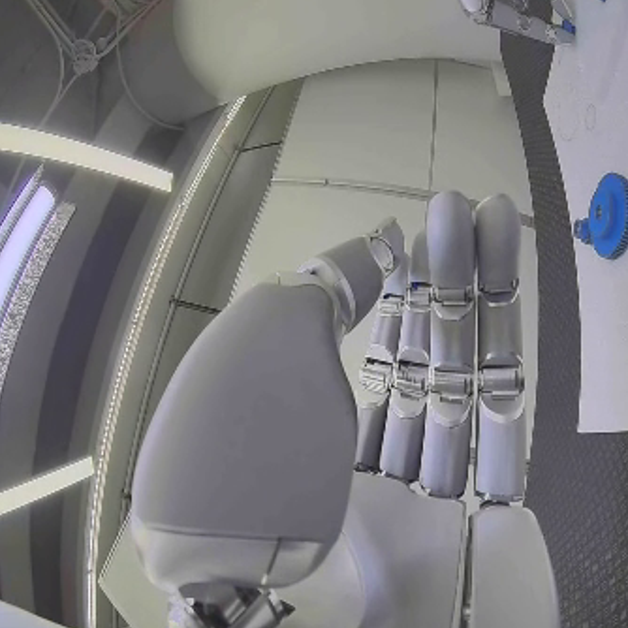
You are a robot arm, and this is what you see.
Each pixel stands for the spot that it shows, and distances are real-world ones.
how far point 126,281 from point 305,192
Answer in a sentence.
My estimate is 1.22 m.

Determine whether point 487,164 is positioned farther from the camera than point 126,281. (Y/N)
N

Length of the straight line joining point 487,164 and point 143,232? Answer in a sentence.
It's about 2.03 m.

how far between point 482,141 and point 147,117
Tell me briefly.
~2.20 m

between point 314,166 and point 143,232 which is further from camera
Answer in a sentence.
Point 143,232 lies farther out.

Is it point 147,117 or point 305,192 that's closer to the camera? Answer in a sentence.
That's point 305,192.

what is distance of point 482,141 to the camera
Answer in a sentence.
It's 0.98 m away.

